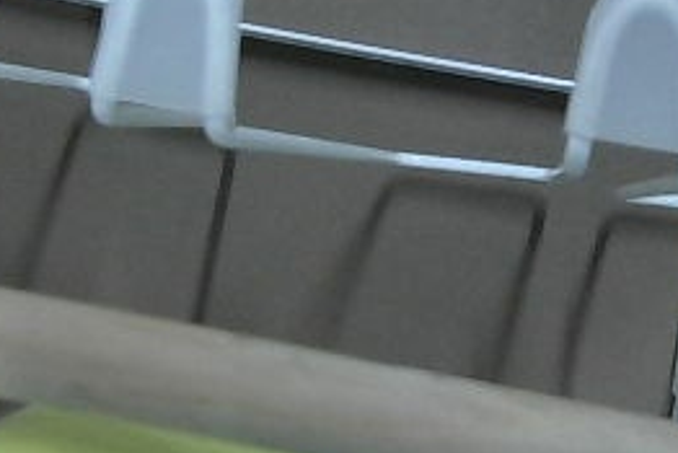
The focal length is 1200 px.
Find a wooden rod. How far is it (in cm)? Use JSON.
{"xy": [14, 345], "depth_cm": 14.8}
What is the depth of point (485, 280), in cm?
32.0
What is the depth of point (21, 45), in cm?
32.7
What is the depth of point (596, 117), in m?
0.168
